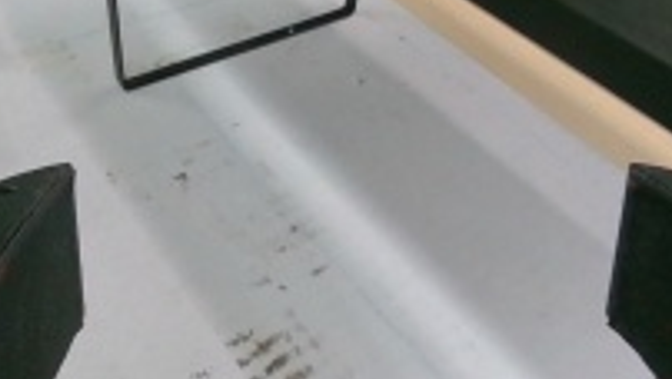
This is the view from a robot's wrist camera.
The surface at (154, 64) vs the surface at (201, 224), which is nearer the lens?
Answer:
That would be the surface at (201, 224).
Find out if the surface at (494, 187) is farther than 20cm from the camera
Reply YES or NO.
Answer:
YES.
depth from camera for the surface at (430, 101)
Use centimeters. Roughly is fine.
Answer:
I'd say 50cm.
Distance from the surface at (494, 187) to the surface at (154, 64)? Use centimeters. Roughly is fine.
Answer:
Looks like 24cm.
Compare the depth of the surface at (164, 307) and the surface at (18, 61). Which is farther?
Answer:
the surface at (18, 61)
distance camera the surface at (577, 101)
Use centimeters. Roughly is fine.
Answer:
Maybe 54cm.
Could you work out the distance between the surface at (18, 61) and the surface at (430, 101)? Use centimeters. Roughly is fine.
Answer:
roughly 29cm
